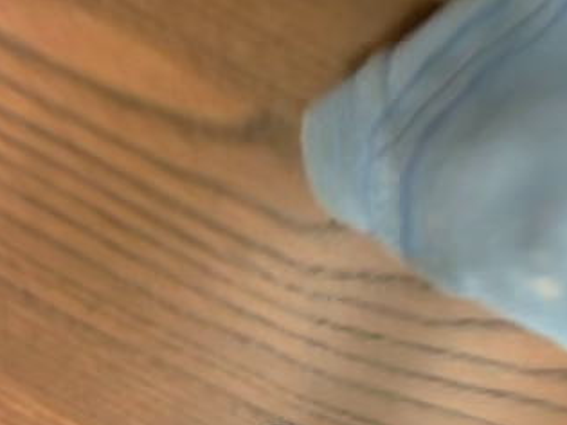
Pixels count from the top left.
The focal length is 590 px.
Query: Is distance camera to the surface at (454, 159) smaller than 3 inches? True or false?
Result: False.
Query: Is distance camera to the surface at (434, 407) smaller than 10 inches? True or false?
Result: True.
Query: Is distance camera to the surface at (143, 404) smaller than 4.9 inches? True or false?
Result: False.
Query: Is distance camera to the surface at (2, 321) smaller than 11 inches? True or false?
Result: True.
